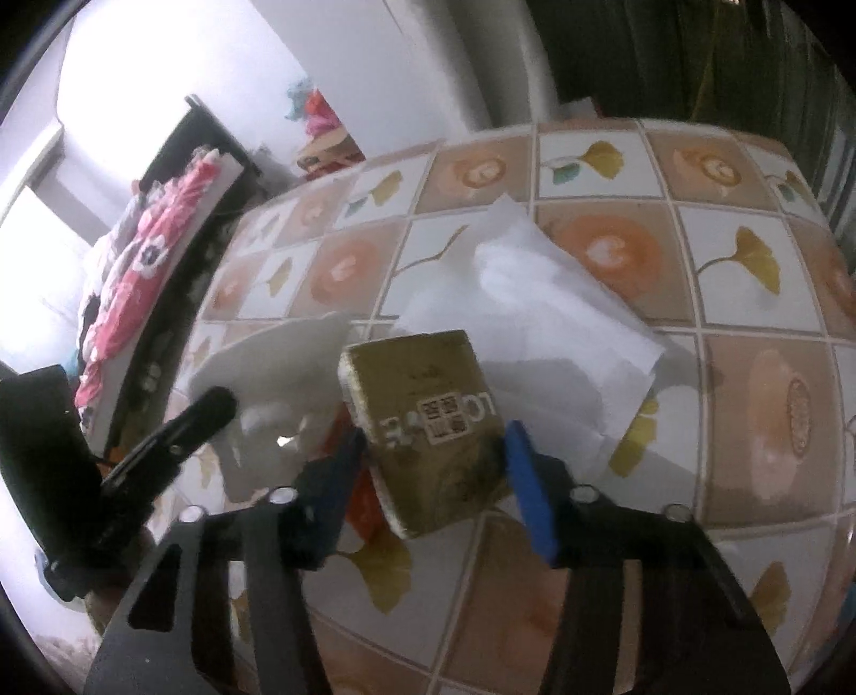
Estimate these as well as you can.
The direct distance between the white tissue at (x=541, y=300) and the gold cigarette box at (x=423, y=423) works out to 8.3 cm.
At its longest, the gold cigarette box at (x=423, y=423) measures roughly 6.8 cm.
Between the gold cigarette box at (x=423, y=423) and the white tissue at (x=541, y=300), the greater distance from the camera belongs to the white tissue.
